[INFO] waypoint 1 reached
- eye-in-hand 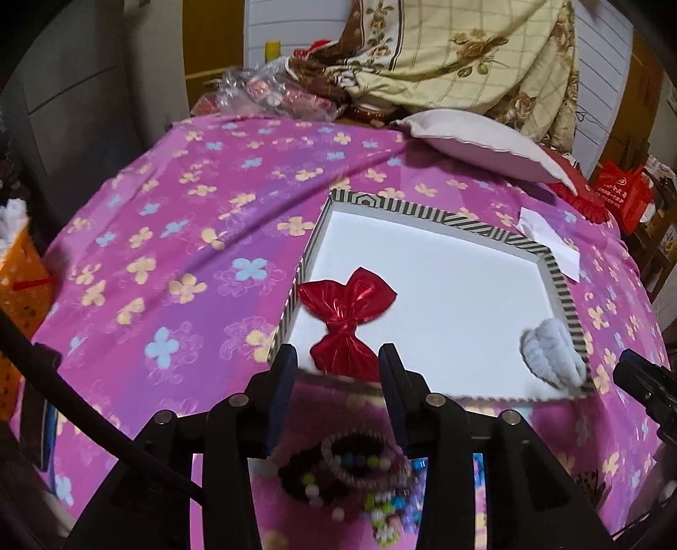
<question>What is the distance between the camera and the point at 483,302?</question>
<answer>0.264 m</answer>
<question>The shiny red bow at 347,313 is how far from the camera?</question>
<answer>0.221 m</answer>
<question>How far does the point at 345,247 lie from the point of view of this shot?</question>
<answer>0.296 m</answer>
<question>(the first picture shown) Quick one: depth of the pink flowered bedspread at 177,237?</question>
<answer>0.278 m</answer>
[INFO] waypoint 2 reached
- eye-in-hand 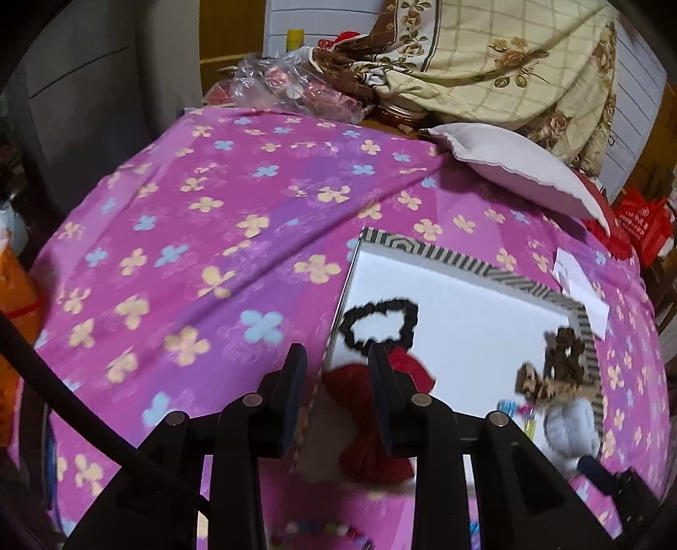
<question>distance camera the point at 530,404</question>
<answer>0.195 m</answer>
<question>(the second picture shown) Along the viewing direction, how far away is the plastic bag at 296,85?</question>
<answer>0.593 m</answer>
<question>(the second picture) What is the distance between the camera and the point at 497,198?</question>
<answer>0.420 m</answer>
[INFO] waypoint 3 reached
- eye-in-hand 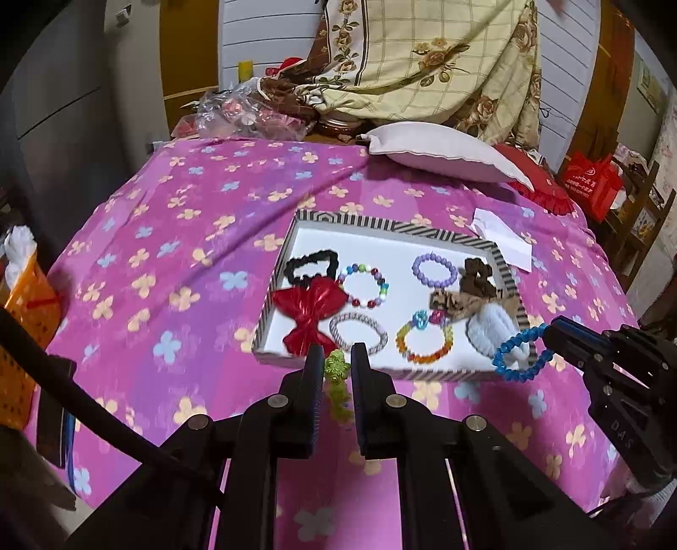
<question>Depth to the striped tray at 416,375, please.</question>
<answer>0.239 m</answer>
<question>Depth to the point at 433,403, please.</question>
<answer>0.246 m</answer>
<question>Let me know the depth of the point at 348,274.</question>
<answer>0.347 m</answer>
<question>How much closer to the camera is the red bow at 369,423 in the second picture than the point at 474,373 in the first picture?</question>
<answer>0.047 m</answer>
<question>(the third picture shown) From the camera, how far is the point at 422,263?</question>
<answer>0.375 m</answer>
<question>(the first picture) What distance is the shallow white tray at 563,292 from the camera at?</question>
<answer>0.251 m</answer>
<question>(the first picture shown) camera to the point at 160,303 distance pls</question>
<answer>0.226 m</answer>
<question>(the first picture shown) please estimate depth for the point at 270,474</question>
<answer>0.152 m</answer>
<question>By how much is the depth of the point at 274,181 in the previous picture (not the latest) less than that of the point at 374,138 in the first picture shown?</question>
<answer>0.171 m</answer>
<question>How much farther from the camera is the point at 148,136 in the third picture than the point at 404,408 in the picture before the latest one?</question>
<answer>0.950 m</answer>
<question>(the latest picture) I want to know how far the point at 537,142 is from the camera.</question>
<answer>0.790 m</answer>
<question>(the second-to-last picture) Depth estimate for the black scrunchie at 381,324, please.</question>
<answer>0.236 m</answer>
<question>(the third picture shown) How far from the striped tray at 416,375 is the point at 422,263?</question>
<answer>0.188 m</answer>
